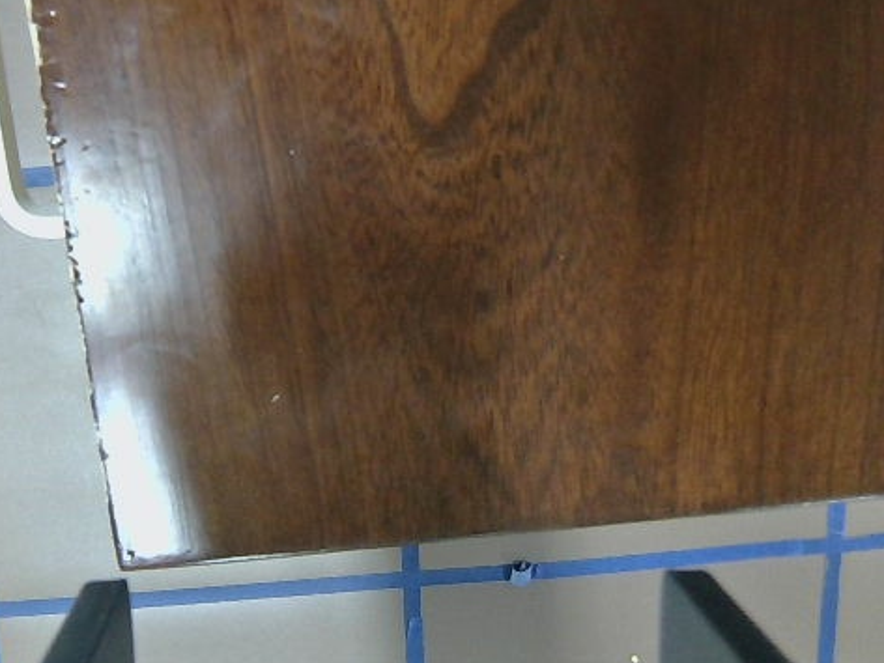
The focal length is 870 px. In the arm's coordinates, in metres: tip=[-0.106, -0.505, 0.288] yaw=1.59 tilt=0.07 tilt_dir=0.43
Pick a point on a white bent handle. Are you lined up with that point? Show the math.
White bent handle: pixel (4, 172)
Spot straight below the gripper: (361, 436)
Error right in the image ~ -0.116 m
Error up in the image ~ 0.073 m
Image right, in the arm's axes = (cos(yaw), sin(yaw)) = (cos(1.59), sin(1.59)) = (-0.019, 1.000)
Image up, in the arm's axes = (-sin(yaw), cos(yaw)) = (-1.000, -0.019)
Move = error right * image right + error up * image up = -0.116 * (-0.019, 1.000) + 0.073 * (-1.000, -0.019) = (-0.071, -0.117) m
Goal = tip + move = (-0.106, -0.505) + (-0.071, -0.117) = (-0.177, -0.622) m
Distance to move = sqrt((-0.071)**2 + (-0.117)**2) = 0.137 m
Lined up (within 0.02 m)? 0.137 >= 0.02, so no
